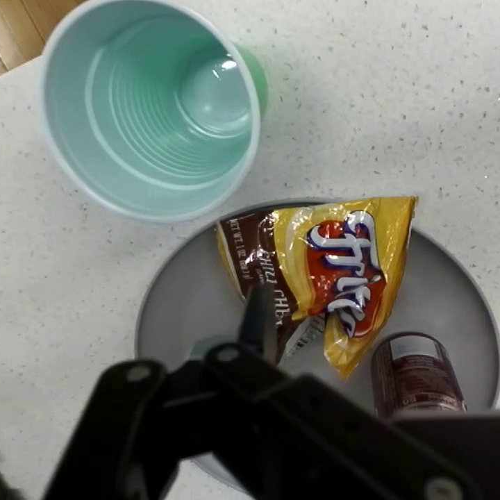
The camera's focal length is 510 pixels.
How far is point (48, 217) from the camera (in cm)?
35.8
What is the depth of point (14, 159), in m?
0.34
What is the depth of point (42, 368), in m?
0.41
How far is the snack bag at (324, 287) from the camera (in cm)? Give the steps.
Physical span ≈ 10.1 cm
Edges: (315, 205), (334, 366)
Apparent span = √((334 - 315)² + (366 - 205)²) = 162 px
Depth = focal length · physical span / apparent span = 510 · 10.1 / 162 = 31.8 cm
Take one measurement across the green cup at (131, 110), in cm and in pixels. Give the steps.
Physical span ≈ 9.3 cm
Edges: (42, 110), (264, 110)
Apparent span = 264 - 42 = 222 px
